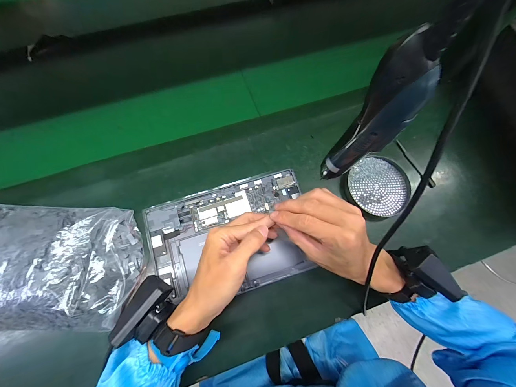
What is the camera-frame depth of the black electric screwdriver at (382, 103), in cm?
19.7
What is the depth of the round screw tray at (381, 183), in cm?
40.6
